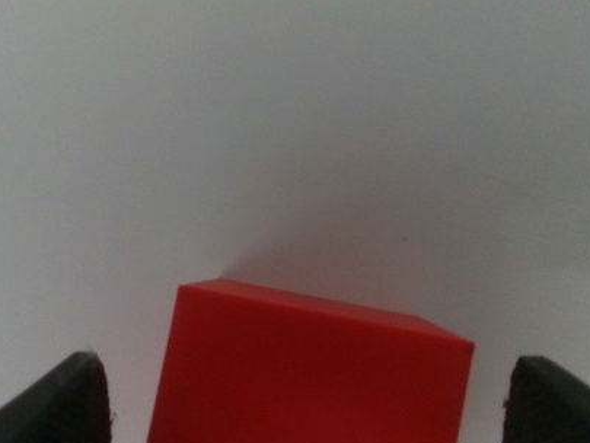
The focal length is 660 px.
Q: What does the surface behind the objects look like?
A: Plain, pale grey-white surface
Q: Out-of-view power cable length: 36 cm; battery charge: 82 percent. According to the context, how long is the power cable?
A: The power cable is 36 cm long.
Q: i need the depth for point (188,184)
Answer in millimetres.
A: 162 mm
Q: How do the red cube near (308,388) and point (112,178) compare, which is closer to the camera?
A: The red cube near (308,388)
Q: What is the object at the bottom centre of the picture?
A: A red block
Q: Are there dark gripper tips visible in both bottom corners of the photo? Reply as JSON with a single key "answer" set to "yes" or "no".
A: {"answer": "yes"}
